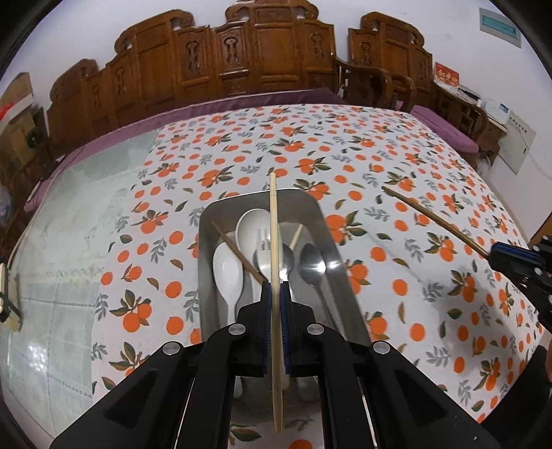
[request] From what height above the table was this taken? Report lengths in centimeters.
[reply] 20.5 centimeters
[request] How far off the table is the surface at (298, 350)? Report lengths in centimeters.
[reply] 12.2 centimeters
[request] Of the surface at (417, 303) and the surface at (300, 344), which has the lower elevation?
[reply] the surface at (417, 303)
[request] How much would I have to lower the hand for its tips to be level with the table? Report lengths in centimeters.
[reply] 8.0 centimeters
